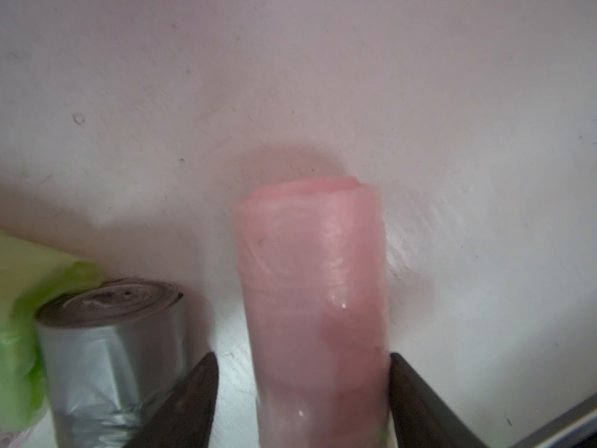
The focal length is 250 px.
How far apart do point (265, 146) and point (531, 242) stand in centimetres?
12.8

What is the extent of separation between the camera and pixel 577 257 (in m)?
0.116

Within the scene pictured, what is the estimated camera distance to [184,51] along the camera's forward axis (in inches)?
4.06

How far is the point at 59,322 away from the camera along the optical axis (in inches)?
3.41

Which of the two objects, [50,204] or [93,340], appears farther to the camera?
[50,204]

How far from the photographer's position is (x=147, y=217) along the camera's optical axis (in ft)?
0.379

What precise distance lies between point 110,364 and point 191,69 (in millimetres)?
108

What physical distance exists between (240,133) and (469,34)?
10.1cm

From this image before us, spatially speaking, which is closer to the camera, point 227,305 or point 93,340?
point 93,340

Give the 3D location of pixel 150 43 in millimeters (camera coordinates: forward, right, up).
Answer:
(103, -60, 69)

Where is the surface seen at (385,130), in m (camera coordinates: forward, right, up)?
(0.107, 0.037, 0.038)

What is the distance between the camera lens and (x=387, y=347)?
4.51 inches

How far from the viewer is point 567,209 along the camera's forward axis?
0.112 meters

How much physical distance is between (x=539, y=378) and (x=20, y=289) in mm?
230

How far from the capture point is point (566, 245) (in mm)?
115

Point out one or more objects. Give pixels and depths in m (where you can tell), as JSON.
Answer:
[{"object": "grey roll", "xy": [110, 349], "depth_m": 0.087}, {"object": "pink roll", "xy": [312, 271]}]

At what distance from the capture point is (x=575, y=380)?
132 millimetres
